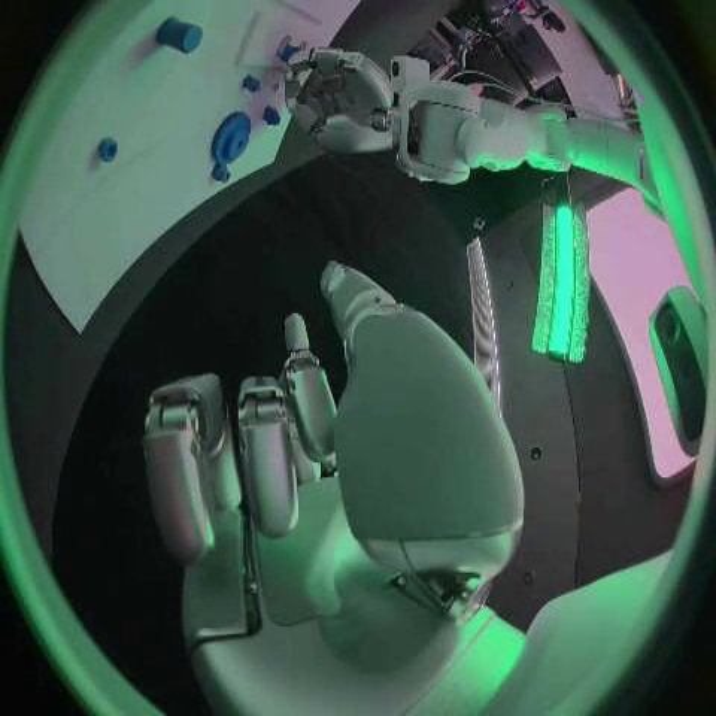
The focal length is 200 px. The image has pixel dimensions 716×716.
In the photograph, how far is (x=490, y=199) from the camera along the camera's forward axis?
204.8 centimetres

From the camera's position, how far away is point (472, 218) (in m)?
2.304

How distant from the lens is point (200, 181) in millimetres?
176

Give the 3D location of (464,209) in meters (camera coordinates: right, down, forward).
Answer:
(1.582, -1.663, 2.276)

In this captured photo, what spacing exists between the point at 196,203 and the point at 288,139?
0.231 meters

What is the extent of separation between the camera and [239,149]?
0.179 metres

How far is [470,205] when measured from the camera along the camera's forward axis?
87.44 inches

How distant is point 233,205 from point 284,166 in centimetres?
15.9

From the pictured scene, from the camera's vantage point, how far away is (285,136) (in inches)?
11.45

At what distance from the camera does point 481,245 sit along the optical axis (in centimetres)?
228.1

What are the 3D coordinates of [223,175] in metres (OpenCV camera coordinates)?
(-0.169, -0.192, 0.191)

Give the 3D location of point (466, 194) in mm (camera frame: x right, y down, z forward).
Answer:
(1576, -1801, 2169)

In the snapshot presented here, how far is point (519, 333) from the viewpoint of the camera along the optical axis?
137.0 cm

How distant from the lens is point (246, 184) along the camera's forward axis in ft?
0.977
